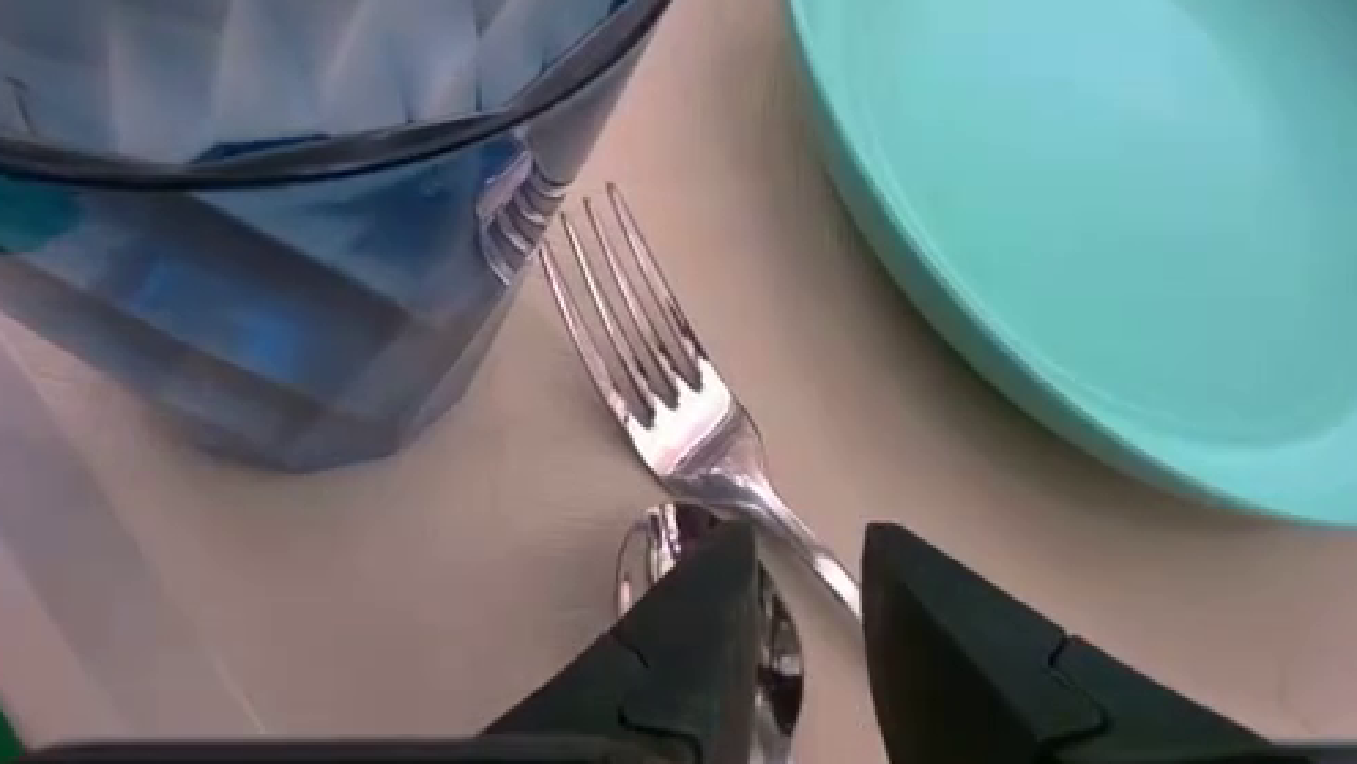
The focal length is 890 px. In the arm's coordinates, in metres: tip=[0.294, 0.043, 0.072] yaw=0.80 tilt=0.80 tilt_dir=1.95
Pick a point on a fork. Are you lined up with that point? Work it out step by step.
Fork: pixel (647, 365)
Going straight down, the gripper lands at: (654, 619)
Error right in the image ~ -0.002 m
Error up in the image ~ 0.052 m
Image right, in the arm's axes = (cos(yaw), sin(yaw)) = (cos(0.80), sin(0.80)) = (0.697, 0.717)
Image up, in the arm's axes = (-sin(yaw), cos(yaw)) = (-0.717, 0.697)
Move = error right * image right + error up * image up = -0.002 * (0.697, 0.717) + 0.052 * (-0.717, 0.697) = (-0.039, 0.035) m
New position = tip + move = (0.294, 0.043) + (-0.039, 0.035) = (0.255, 0.078) m
Length of the move = sqrt((-0.039)**2 + 0.035**2) = 0.052 m
Lined up (within 0.02 m)? 0.052 >= 0.02, so no
